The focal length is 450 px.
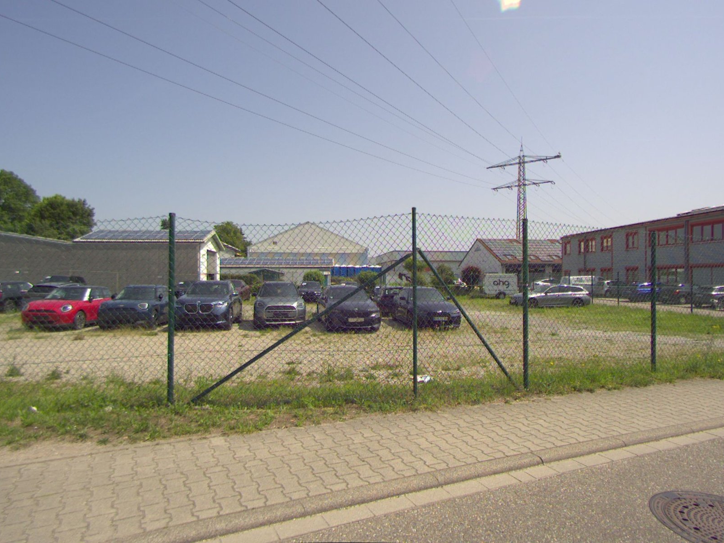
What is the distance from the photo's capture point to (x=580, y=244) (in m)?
50.7

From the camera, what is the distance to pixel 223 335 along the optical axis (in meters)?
12.8

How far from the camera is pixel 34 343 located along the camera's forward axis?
429 inches

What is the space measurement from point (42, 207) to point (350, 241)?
51368 mm

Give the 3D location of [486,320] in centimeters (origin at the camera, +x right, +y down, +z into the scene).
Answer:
(502, 190, 1816)

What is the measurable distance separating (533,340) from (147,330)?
11426mm

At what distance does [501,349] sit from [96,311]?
12.6 meters

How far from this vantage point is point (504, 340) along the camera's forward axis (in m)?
12.8

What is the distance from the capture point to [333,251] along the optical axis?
76.1m

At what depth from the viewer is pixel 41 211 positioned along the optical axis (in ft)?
236

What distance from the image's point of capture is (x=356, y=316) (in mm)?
15044

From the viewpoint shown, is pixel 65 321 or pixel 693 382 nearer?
pixel 693 382

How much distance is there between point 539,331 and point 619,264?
3548 centimetres

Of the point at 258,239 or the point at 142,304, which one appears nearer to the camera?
the point at 142,304

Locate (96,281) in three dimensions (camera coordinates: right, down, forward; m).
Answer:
(-21.60, 0.77, 35.67)

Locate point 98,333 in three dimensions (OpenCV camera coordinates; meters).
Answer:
(-7.91, 1.78, 13.13)

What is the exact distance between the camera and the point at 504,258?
73586mm

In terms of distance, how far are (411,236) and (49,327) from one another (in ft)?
48.0

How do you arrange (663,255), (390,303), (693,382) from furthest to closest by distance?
(663,255), (390,303), (693,382)

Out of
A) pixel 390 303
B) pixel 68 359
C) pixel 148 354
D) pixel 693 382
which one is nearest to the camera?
pixel 693 382

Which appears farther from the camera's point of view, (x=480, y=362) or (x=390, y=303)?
(x=390, y=303)

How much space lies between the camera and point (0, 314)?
17.2 meters

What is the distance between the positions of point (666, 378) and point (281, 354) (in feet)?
24.0
